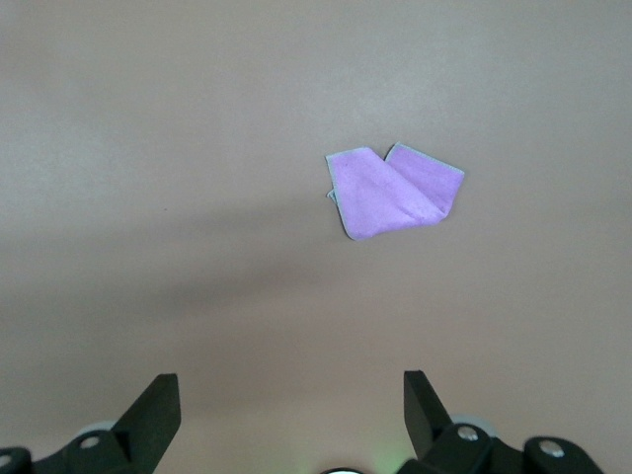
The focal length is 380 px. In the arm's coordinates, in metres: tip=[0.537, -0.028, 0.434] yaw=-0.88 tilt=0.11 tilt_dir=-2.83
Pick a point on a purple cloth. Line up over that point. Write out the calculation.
Purple cloth: at (407, 190)
Spot straight below the gripper: (319, 216)
Offset right in the image ~ 0.130 m
Offset up in the image ~ 0.041 m
Image right, in the arm's axes = (cos(yaw), sin(yaw)) = (cos(-0.88), sin(-0.88)) = (0.637, -0.771)
Image up, in the arm's axes = (-sin(yaw), cos(yaw)) = (0.771, 0.637)
Move = offset right * image right + offset up * image up = 0.130 * (0.637, -0.771) + 0.041 * (0.771, 0.637) = (0.114, -0.074) m
Target = tip + move = (0.537, -0.028) + (0.114, -0.074) = (0.651, -0.102) m
Distance to move = sqrt(0.114**2 + (-0.074)**2) = 0.136 m
Lined up to begin with (within 0.02 m)? 0.136 >= 0.02, so no
